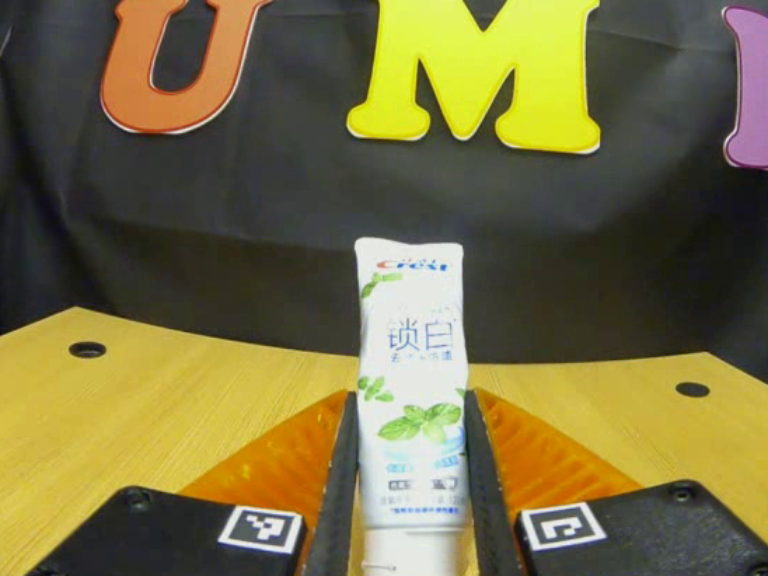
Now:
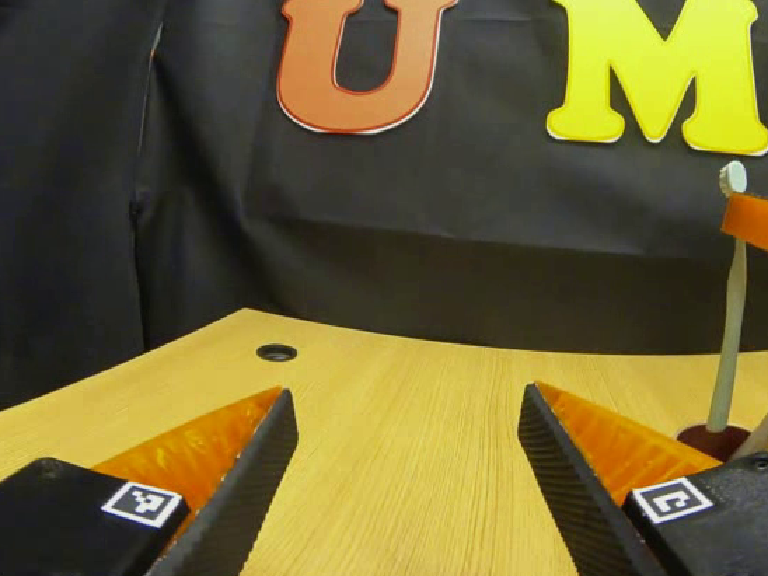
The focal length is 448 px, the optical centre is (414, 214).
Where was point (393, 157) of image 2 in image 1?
[197, 157]
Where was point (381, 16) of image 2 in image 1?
[201, 14]
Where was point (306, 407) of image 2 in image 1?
[95, 403]
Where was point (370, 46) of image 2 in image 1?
[186, 45]
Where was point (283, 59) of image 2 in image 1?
[109, 59]
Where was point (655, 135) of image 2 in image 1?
[464, 132]
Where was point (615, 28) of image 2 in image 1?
[429, 20]
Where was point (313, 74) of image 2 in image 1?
[132, 74]
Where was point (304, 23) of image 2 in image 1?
[132, 22]
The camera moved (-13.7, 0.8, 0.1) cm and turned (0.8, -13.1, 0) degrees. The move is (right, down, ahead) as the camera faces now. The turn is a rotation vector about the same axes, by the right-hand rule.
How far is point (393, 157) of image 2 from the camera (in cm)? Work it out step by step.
Same point in image 1: (197, 157)
Lens distortion: too large to triangulate
Depth by eye ≈ 61.0 cm
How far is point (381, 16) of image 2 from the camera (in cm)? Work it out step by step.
Same point in image 1: (201, 14)
Lens distortion: too large to triangulate
Depth by eye ≈ 62.4 cm
